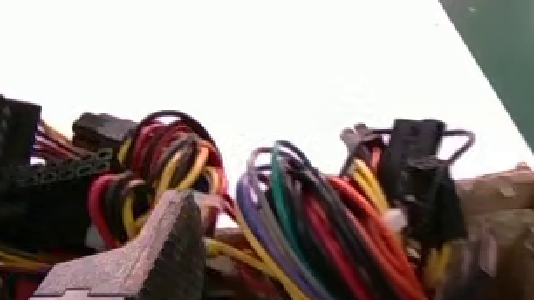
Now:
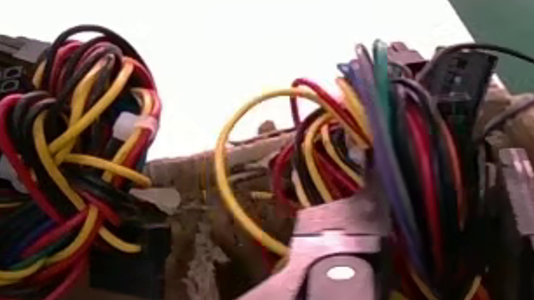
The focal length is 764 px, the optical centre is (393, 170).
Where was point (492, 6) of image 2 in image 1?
[516, 56]
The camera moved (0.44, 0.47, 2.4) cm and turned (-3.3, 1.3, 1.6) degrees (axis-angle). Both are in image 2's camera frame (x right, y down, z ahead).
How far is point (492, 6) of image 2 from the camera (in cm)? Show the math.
Match in image 1: (516, 56)
Lens distortion: small
Without the rotation = (516, 56) rotated by (3.3, -1.3, -1.6) degrees = (496, 8)
Disparity in x = 496 − 492 = 4 px, too small to triangulate
Depth by eye ≈ 196.6 cm
